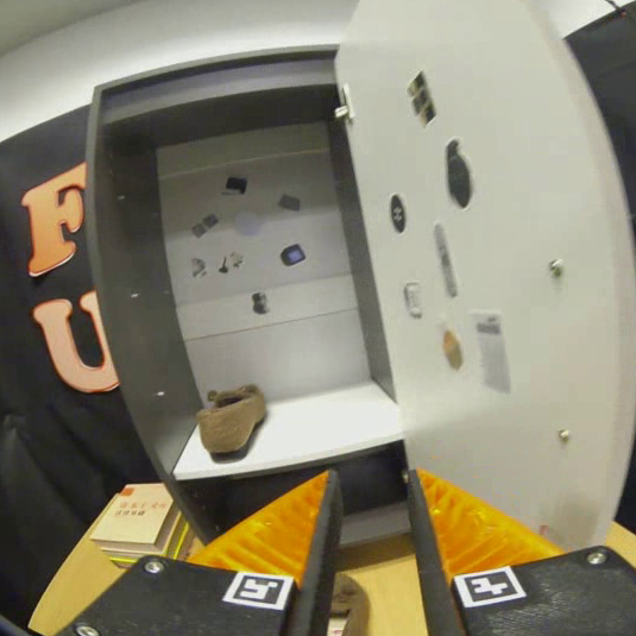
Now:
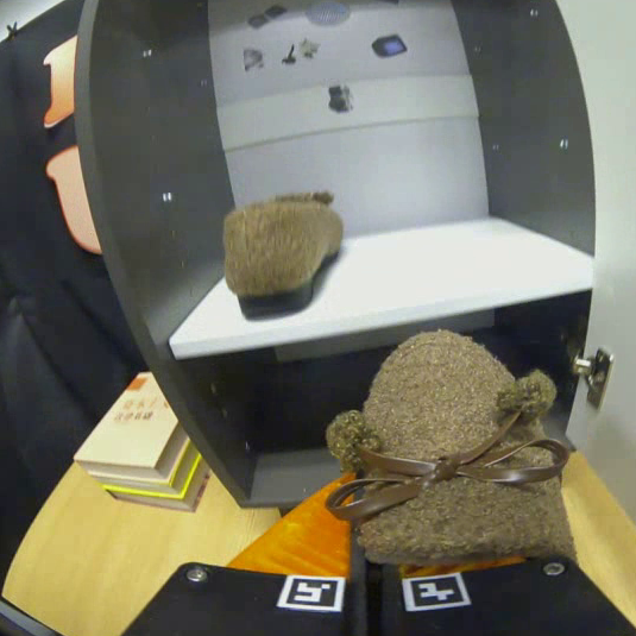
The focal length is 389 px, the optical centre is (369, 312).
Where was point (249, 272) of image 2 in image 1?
[214, 442]
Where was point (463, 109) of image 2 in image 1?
[346, 304]
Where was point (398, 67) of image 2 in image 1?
[299, 273]
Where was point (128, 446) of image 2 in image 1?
[130, 531]
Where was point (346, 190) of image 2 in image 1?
[268, 372]
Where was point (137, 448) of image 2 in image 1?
[137, 532]
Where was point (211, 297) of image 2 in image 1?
[191, 444]
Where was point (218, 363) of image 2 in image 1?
[199, 482]
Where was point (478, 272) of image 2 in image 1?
[338, 434]
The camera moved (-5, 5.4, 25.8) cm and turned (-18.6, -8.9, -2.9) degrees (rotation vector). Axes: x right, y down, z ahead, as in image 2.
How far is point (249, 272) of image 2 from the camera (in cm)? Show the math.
Match in image 1: (214, 442)
Lens distortion: too large to triangulate
Estimated depth ≈ 24.0 cm
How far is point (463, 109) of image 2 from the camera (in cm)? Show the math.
Match in image 1: (346, 304)
Lens distortion: too large to triangulate
Estimated depth ≈ 44.2 cm
